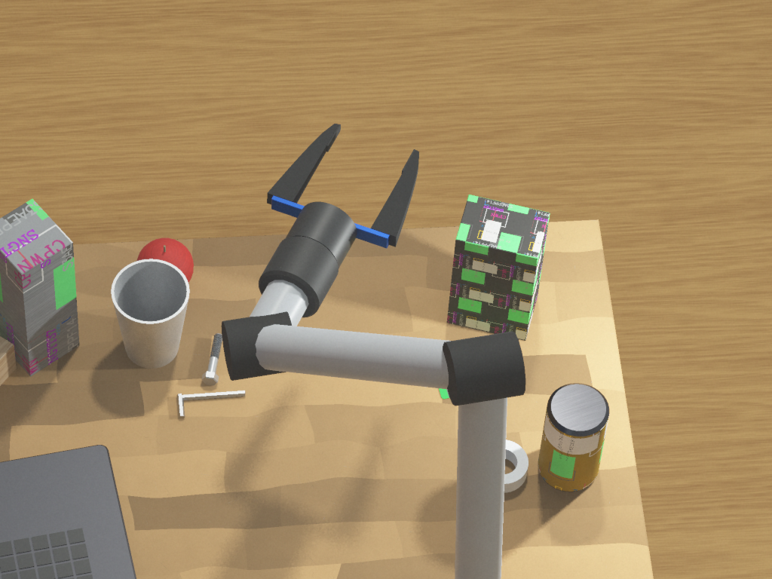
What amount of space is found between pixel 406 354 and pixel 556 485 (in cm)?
51.7

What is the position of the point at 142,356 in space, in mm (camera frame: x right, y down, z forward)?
(-264, 73, 3534)

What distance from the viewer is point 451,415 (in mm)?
3541

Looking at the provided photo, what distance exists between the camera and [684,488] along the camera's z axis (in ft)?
15.07

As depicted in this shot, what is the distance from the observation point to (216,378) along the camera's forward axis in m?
3.54

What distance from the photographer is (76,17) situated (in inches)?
197.68

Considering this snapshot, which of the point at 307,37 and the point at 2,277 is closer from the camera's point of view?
the point at 2,277

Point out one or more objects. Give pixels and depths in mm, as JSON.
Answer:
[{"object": "box", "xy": [497, 266], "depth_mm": 3497}, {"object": "can", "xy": [573, 436], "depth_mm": 3397}]

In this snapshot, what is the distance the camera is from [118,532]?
11.245 feet

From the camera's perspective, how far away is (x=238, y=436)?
11.531ft

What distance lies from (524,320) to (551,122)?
4.638 feet

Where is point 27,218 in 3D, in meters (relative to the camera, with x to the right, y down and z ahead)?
(-0.377, -0.075, 3.421)

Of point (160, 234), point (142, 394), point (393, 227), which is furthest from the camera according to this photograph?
point (160, 234)

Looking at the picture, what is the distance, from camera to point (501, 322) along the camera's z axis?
3581 mm

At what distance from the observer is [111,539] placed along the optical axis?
11.229 feet

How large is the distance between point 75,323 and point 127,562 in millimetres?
285

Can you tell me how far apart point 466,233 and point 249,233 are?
1358 mm

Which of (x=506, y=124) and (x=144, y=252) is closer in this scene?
(x=144, y=252)
